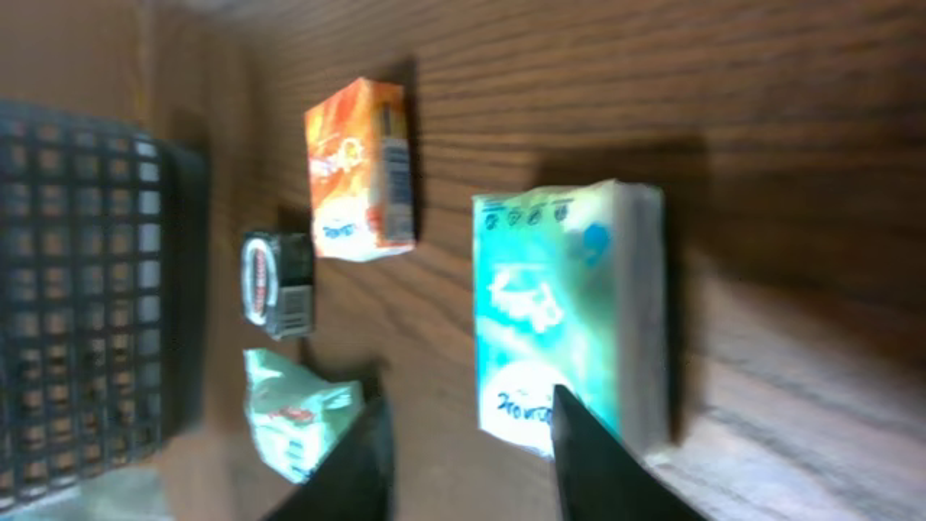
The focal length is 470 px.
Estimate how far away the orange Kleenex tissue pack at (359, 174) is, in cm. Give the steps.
Actual size ≈ 7.5 cm
Endpoints: (353, 83), (365, 259)
Apparent size = √((365 - 353)² + (259 - 83)²) = 176 px
Depth = focal length · actual size / apparent size = 470 · 7.5 / 176 = 20.0 cm
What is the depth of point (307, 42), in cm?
28.9
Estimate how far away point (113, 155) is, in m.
0.407
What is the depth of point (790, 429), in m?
0.108
